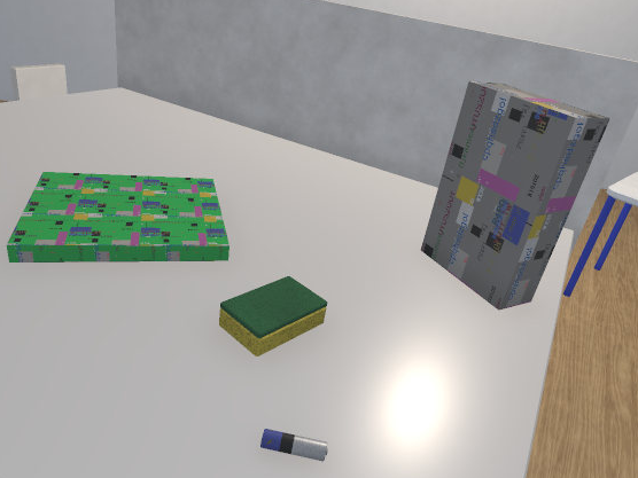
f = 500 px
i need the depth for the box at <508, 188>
~23.1 inches

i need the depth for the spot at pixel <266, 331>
~18.5 inches

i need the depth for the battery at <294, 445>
~14.9 inches

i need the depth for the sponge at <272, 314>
~19.4 inches

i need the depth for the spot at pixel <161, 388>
~16.8 inches

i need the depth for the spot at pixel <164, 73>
~47.5 inches

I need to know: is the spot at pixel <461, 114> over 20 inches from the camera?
yes

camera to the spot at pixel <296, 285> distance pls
~21.5 inches

